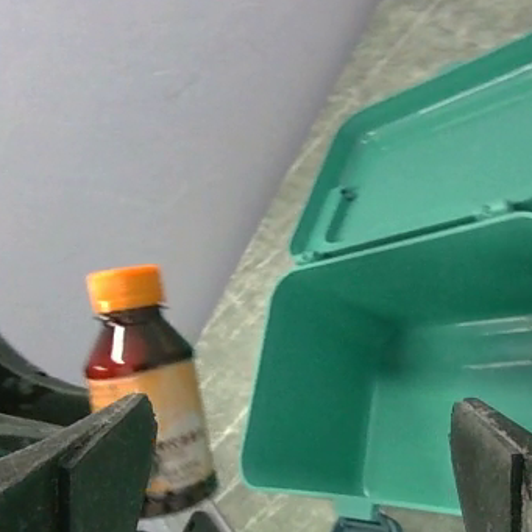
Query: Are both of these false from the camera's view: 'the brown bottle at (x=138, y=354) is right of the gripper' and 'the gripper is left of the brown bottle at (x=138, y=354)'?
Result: yes
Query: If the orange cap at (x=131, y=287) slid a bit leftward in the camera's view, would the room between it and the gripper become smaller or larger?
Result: larger
